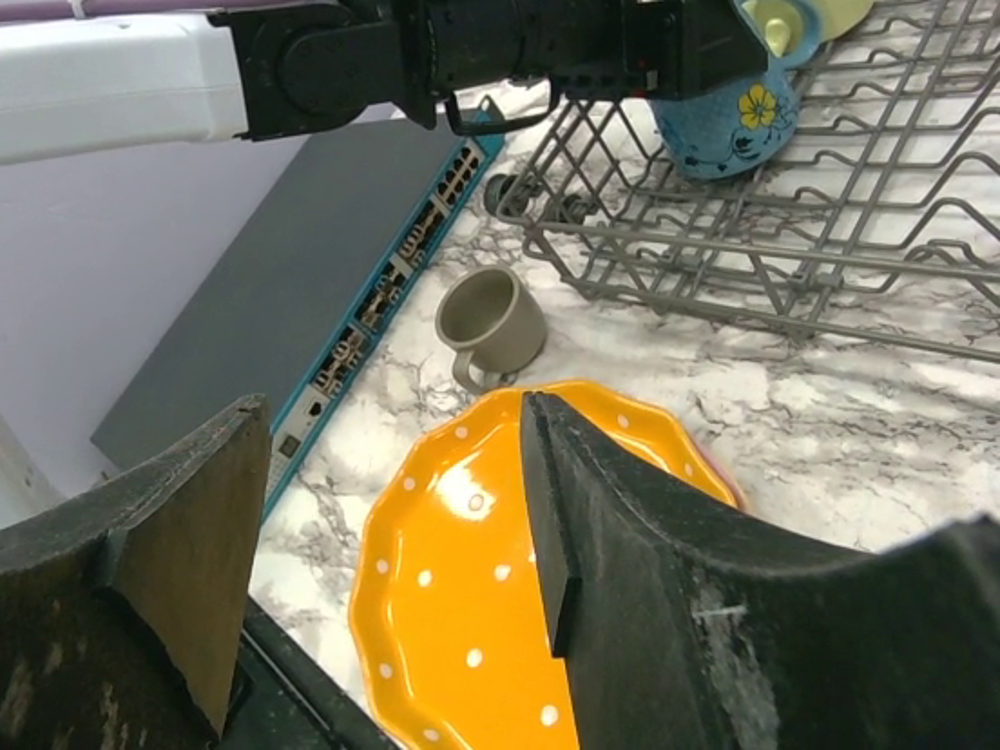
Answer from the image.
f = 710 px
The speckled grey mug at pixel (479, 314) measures 0.062 m across.
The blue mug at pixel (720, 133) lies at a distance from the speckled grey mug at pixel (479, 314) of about 0.197 m.
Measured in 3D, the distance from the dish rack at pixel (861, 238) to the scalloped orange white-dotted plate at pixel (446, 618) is 0.306 m.
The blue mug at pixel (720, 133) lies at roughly 0.430 m from the camera.
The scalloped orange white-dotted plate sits 0.353 m from the camera.
